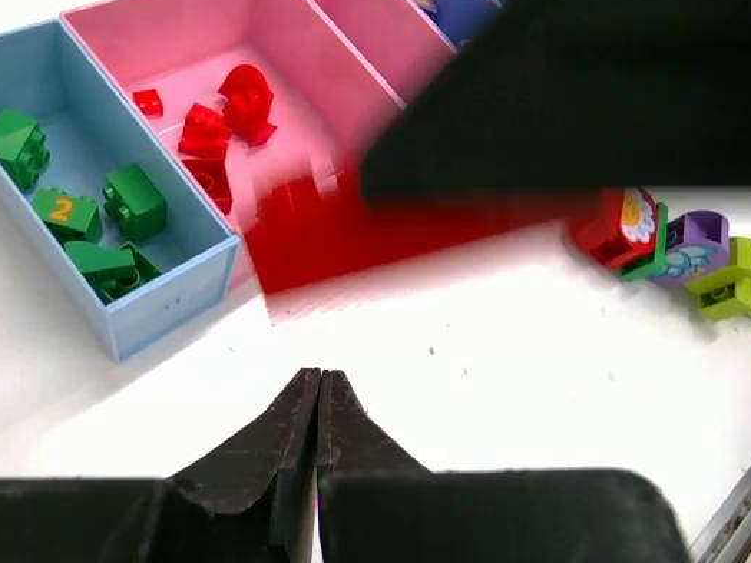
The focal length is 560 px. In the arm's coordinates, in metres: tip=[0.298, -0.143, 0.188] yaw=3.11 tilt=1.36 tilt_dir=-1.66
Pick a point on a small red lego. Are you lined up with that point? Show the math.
Small red lego: pixel (247, 109)
Spot straight below the gripper: (317, 379)
Error right in the image ≈ -0.018 m
Error up in the image ≈ 0.238 m
Image right, in the arm's axes = (cos(yaw), sin(yaw)) = (cos(3.11), sin(3.11)) = (-1.000, 0.032)
Image up, in the arm's axes = (-sin(yaw), cos(yaw)) = (-0.032, -1.000)
Move = error right × image right + error up × image up = -0.018 × (-1.000, 0.032) + 0.238 × (-0.032, -1.000) = (0.010, -0.239) m
New position = tip + move = (0.298, -0.143) + (0.010, -0.239) = (0.308, -0.382) m
Distance to move = √(0.010² + (-0.239)²) = 0.239 m
Lined up (within 0.02 m)? 0.239 ≥ 0.02, so no
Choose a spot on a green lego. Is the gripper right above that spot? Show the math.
Green lego: pixel (15, 139)
Spot straight below the gripper: (317, 379)
Error right in the image ≈ -0.143 m
Error up in the image ≈ 0.174 m
Image right, in the arm's axes = (cos(yaw), sin(yaw)) = (cos(3.11), sin(3.11)) = (-1.000, 0.032)
Image up, in the arm's axes = (-sin(yaw), cos(yaw)) = (-0.032, -1.000)
Move = error right × image right + error up × image up = -0.143 × (-1.000, 0.032) + 0.174 × (-0.032, -1.000) = (0.137, -0.179) m
New position = tip + move = (0.298, -0.143) + (0.137, -0.179) = (0.435, -0.322) m
Distance to move = √(0.137² + (-0.179)²) = 0.225 m
Lined up (within 0.02 m)? 0.225 ≥ 0.02, so no
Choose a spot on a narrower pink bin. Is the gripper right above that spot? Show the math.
Narrower pink bin: pixel (387, 27)
Spot straight below the gripper: (317, 379)
Error right in the image ≈ 0.079 m
Error up in the image ≈ 0.330 m
Image right, in the arm's axes = (cos(yaw), sin(yaw)) = (cos(3.11), sin(3.11)) = (-1.000, 0.032)
Image up, in the arm's axes = (-sin(yaw), cos(yaw)) = (-0.032, -1.000)
Move = error right × image right + error up × image up = 0.079 × (-1.000, 0.032) + 0.330 × (-0.032, -1.000) = (-0.090, -0.327) m
New position = tip + move = (0.298, -0.143) + (-0.090, -0.327) = (0.208, -0.470) m
Distance to move = √((-0.090)² + (-0.327)²) = 0.339 m
Lined up (within 0.02 m)? 0.339 ≥ 0.02, so no
